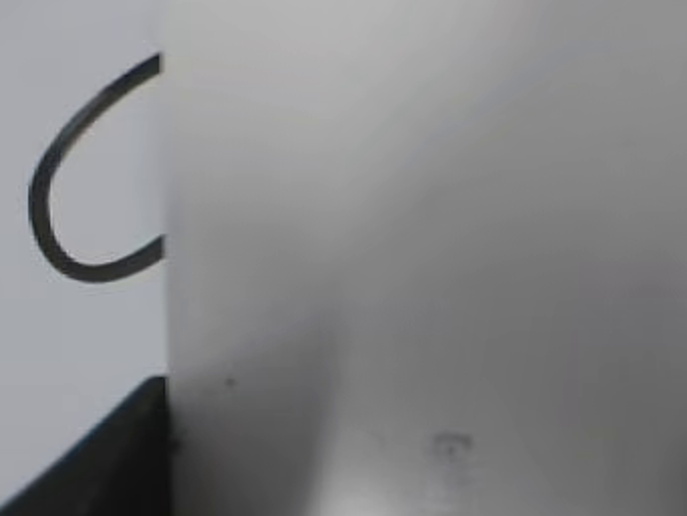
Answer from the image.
Input: Looking at this photo, what's the depth of the spot near (460, 289)? In cm, please. No need to be exact. Format: JSON
Output: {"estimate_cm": 11}
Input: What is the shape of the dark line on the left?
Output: A curved, open loop
Input: Nearer to camera: the spot at pixel (375, 154), or the curved black stroke near (41, 198)? Format: JSON
Output: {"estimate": "spot at pixel (375, 154)"}
Input: I'd like the distance from the camera to the spot at pixel (518, 476). In cm, please. No need to be exact. Format: JSON
Output: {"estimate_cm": 11}
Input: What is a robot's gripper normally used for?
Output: Grasping and moving objects
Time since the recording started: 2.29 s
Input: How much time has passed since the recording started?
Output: 2.29 s
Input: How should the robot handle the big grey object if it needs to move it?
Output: Grip it gently and move it slowly, since it is very close to the camera and hides much of the view.
